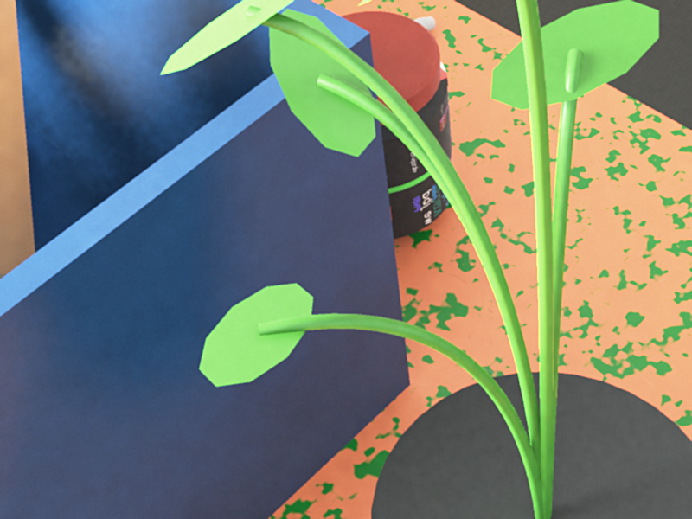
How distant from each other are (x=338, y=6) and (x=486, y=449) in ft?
1.356

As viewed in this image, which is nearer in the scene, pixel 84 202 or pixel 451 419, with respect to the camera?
pixel 451 419

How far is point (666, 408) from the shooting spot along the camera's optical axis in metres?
0.606

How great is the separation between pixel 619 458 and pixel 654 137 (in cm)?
29.4

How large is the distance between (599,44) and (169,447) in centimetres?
24.3

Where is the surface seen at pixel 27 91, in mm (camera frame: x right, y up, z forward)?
(-178, 94, 730)

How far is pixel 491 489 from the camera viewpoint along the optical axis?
18.27 inches

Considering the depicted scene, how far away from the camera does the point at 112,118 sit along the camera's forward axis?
0.661 m

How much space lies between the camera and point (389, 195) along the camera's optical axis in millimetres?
655

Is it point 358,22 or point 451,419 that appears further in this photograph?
point 358,22

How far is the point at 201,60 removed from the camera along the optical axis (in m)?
0.544

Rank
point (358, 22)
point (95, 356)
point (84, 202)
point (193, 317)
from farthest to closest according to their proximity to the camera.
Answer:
point (84, 202), point (358, 22), point (193, 317), point (95, 356)

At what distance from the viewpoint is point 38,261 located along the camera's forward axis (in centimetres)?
40.7

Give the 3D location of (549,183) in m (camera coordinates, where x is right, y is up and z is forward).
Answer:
(0.049, 0.018, 0.315)

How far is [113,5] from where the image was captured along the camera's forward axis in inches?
22.60

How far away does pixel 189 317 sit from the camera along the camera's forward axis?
0.467 meters

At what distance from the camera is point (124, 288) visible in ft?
1.417

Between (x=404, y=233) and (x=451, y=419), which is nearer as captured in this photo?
(x=451, y=419)

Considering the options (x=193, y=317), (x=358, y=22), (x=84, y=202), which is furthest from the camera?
(x=84, y=202)

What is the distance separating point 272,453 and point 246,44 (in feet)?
0.578

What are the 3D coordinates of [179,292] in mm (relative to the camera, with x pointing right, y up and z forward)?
(-58, -12, 455)

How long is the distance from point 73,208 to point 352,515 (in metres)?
0.250

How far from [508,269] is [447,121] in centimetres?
8.2
